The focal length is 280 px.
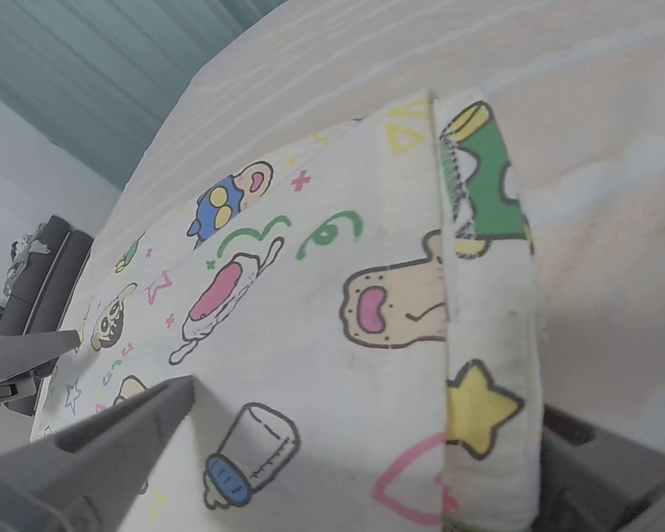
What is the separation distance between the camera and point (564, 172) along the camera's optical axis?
0.09m

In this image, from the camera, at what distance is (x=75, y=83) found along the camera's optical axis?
1.08m

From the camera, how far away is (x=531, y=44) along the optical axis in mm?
116

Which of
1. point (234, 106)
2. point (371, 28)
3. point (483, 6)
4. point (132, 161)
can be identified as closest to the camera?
point (483, 6)

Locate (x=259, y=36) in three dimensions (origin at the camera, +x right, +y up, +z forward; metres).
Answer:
(-0.185, 0.596, 0.589)

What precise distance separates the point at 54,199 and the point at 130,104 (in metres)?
0.81

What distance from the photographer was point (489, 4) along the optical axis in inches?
5.96

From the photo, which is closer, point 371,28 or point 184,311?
point 184,311

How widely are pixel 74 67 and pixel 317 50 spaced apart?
184.8 centimetres

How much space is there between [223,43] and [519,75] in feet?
5.23

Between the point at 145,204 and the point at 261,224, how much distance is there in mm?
323

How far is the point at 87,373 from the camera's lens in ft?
0.52

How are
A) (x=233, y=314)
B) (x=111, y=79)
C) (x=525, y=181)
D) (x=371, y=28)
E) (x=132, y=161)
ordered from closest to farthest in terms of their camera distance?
(x=525, y=181)
(x=233, y=314)
(x=371, y=28)
(x=111, y=79)
(x=132, y=161)

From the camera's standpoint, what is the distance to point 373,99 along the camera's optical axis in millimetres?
167

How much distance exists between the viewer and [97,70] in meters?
1.08

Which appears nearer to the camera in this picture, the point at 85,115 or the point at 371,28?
the point at 371,28

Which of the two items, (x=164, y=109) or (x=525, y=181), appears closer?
(x=525, y=181)

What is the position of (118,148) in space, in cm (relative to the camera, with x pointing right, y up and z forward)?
(-145.7, 77.7, 153.7)

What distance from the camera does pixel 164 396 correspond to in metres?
0.09

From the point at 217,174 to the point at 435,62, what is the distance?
20.4cm

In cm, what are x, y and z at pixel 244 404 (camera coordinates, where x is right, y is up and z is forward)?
(-3.4, -5.5, 10.5)

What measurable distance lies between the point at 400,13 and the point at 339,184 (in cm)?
24.2

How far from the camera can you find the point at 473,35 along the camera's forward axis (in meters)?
0.14
